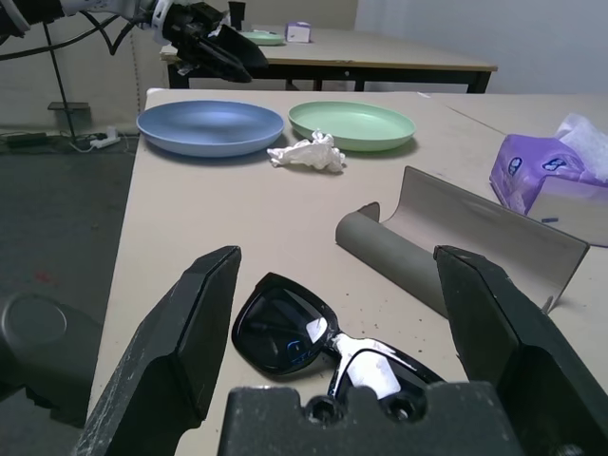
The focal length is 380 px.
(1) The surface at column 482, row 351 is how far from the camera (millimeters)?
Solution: Roughly 91 mm.
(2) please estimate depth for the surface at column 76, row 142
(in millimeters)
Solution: Close to 2239 mm.
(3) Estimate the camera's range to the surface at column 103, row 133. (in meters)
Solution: 2.328 m from the camera.
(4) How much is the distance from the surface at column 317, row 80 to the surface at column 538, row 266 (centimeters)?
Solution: Approximately 111.4 cm.
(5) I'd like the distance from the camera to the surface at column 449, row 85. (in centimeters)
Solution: Around 166.4 cm.
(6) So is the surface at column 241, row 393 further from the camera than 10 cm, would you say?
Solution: no
